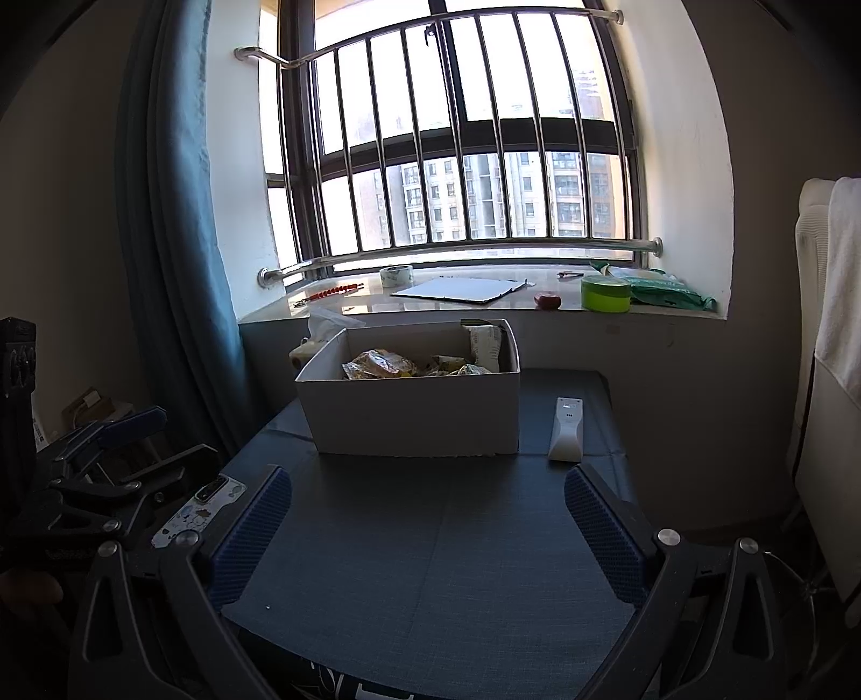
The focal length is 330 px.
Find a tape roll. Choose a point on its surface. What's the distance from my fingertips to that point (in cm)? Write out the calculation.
Where the fingertips would meet: at (427, 464), depth ≈ 12.9 cm
Tape roll: at (396, 275), depth ≈ 90.7 cm
Forward = object depth - fingertip depth = 90.7 - 12.9 = 77.8 cm
Right of the fingertips ≈ -8.1 cm
Down from the fingertips ≈ -31.1 cm
Distance = √(forward² + right² + down²) = √(77.8² + (-8.1)² + (-31.1)²) = 84.2 cm
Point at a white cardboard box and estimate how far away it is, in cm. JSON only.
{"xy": [410, 417], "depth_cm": 40.6}
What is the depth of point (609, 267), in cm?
77.5
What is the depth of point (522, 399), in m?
0.53
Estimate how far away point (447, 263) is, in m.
1.12
